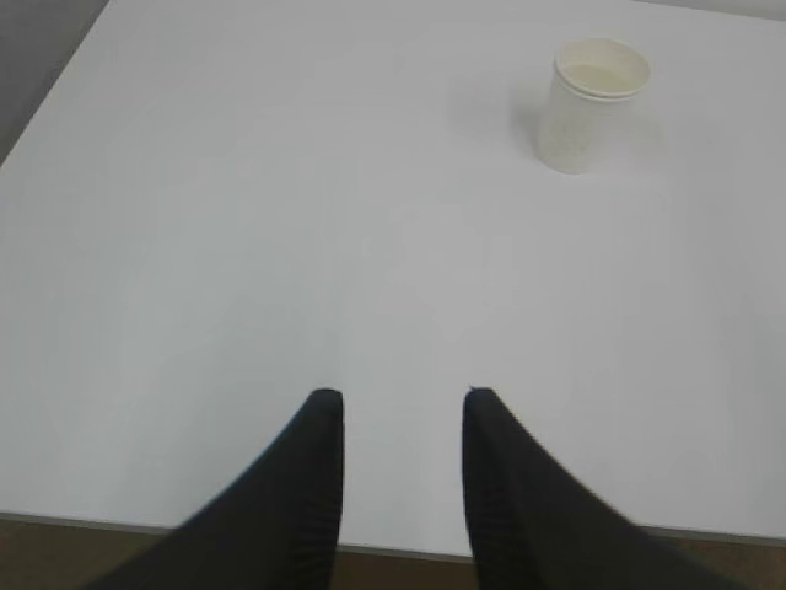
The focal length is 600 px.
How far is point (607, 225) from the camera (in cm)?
46.6
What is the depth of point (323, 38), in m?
0.582
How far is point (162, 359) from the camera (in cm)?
37.0
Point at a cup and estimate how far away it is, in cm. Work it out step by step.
Pixel: (598, 73)
Opposite edges: (551, 82), (617, 123)
Span in pixels = √((617 − 551)² + (123 − 82)²) = 78 px
Physical span ≈ 5.8 cm
Distance = focal length × physical span / span in pixels = 600 × 5.8 / 78 = 44.6 cm
